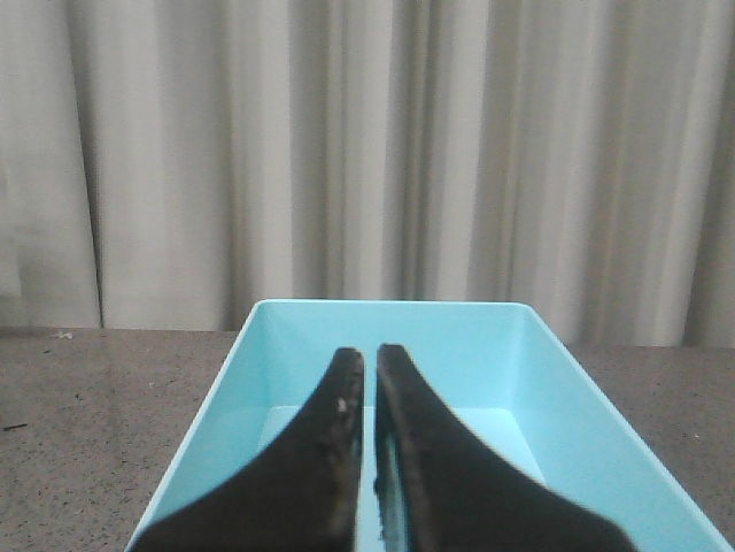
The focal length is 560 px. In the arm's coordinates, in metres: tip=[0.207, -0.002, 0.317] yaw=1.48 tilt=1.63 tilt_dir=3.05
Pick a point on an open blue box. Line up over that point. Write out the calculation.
Open blue box: at (287, 344)
Going straight down, the gripper lands: below the image
Offset right in the image ≈ -0.050 m
Offset up in the image ≈ 0.353 m
Image right, in the arm's axes = (cos(yaw), sin(yaw)) = (cos(1.48), sin(1.48)) = (0.091, 0.996)
Image up, in the arm's axes = (-sin(yaw), cos(yaw)) = (-0.996, 0.091)
Move = offset right × image right + offset up × image up = -0.050 × (0.091, 0.996) + 0.353 × (-0.996, 0.091) = (-0.356, -0.018) m
Goal = tip + move = (0.207, -0.002) + (-0.356, -0.018) = (-0.149, -0.020) m
Distance to move = √((-0.356)² + (-0.018)²) = 0.356 m
Lined up to begin with (within 0.02 m)? 0.356 ≥ 0.02, so no
